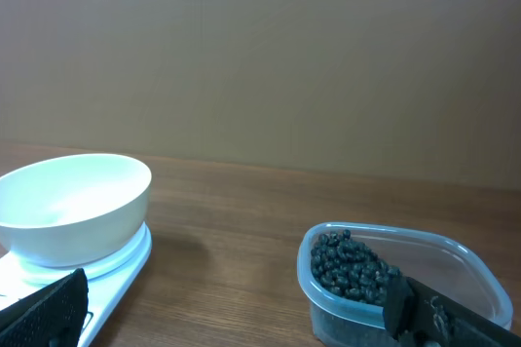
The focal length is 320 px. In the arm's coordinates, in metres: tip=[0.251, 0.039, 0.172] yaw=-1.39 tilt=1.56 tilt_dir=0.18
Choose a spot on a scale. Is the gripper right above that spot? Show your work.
Scale: pixel (14, 278)
Where the gripper would land: below the picture
Offset right in the picture ≈ -0.228 m
Offset up in the picture ≈ 0.168 m
Picture right, in the arm's axes = (cos(yaw), sin(yaw)) = (cos(-1.39), sin(-1.39)) = (0.180, -0.984)
Picture up, in the arm's axes = (-sin(yaw), cos(yaw)) = (0.984, 0.180)
Move = offset right × picture right + offset up × picture up = -0.228 × (0.180, -0.984) + 0.168 × (0.984, 0.180) = (0.124, 0.255) m
New position = tip + move = (0.251, 0.039) + (0.124, 0.255) = (0.375, 0.294) m
Distance to move = √(0.124² + 0.255²) = 0.284 m
Lined up (within 0.02 m)? 0.284 ≥ 0.02, so no
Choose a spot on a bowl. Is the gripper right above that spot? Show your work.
Bowl: pixel (61, 209)
Where the gripper would land: below the picture
Offset right in the picture ≈ -0.222 m
Offset up in the picture ≈ 0.262 m
Picture right, in the arm's axes = (cos(yaw), sin(yaw)) = (cos(-1.39), sin(-1.39)) = (0.180, -0.984)
Picture up, in the arm's axes = (-sin(yaw), cos(yaw)) = (0.984, 0.180)
Move = offset right × picture right + offset up × picture up = -0.222 × (0.180, -0.984) + 0.262 × (0.984, 0.180) = (0.218, 0.266) m
New position = tip + move = (0.251, 0.039) + (0.218, 0.266) = (0.469, 0.305) m
Distance to move = √(0.218² + 0.266²) = 0.344 m
Lined up (within 0.02 m)? 0.344 ≥ 0.02, so no
